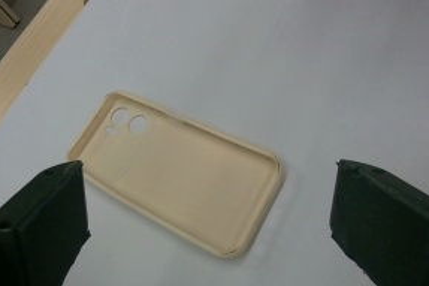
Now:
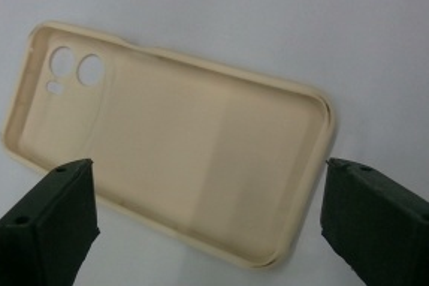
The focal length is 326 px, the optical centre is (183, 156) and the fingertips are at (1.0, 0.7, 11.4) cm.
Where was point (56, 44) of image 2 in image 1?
[119, 105]
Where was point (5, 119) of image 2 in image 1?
[72, 144]
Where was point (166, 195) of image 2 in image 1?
[172, 204]
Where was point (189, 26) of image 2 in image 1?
[206, 109]
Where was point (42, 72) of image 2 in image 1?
[105, 120]
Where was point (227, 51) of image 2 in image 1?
[226, 126]
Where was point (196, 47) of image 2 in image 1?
[208, 121]
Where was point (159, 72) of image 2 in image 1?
[182, 132]
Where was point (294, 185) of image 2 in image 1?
[253, 210]
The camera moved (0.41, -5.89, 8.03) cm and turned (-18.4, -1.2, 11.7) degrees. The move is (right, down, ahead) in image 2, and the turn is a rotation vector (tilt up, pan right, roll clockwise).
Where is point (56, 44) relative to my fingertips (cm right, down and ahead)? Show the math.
Match in image 1: (119, 105)
Lens distortion: small
With the camera's turn undone = (119, 105) rotated by (18.4, 1.2, -11.7) degrees = (99, 5)
Disparity in x = 99 - 56 = 43 px
Pixels from centre = 99 - 183 = -84 px
Depth = (focal length · move right - pixels from centre · move ahead) / disparity = (326 · 0.41 - (-84) · 8.03) / 43 = (133.66 - (-674.52)) / 43 = 808.18 / 43 = 18.8 cm
Right of the camera = (x - centre x) · depth / focal length = (56 - 183) · 18.8 / 326 = -7.3 cm
Down from the camera = (y - centre y) · depth / focal length = (44 - 156) · 18.8 / 326 = -6.5 cm
Offset = (right, down, depth) - fingertips = (-7.3, -6.5, 18.8) - (1.0, 0.7, 11.4) = (-8.3, -7.2, 7.4) cm
If I closed now, would that point be between the fingertips? no
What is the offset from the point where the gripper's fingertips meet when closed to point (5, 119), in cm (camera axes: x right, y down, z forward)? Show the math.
Match in image 1: (72, 144)
Lens distortion: small
With the camera's turn undone = (72, 144) rotated by (18.4, 1.2, -11.7) degrees = (63, 59)
Disparity in y = 59 - 119 = -60 px
Pixels from centre = 59 - 156 = -97 px
Depth = (focal length · move down - pixels from centre · move ahead) / disparity = (326 · (-5.89) - (-97) · 8.03) / (-60) = (-1920.14 - (-778.91)) / (-60) = -1141.23 / (-60) = 19.0 cm
Right of the camera = (x - centre x) · depth / focal length = (5 - 183) · 19.0 / 326 = -10.4 cm
Down from the camera = (y - centre y) · depth / focal length = (119 - 156) · 19.0 / 326 = -2.2 cm
Offset = (right, down, depth) - fingertips = (-10.4, -2.2, 19.0) - (1.0, 0.7, 11.4) = (-11.4, -2.9, 7.6) cm
If I closed now, would that point be between the fingertips? no
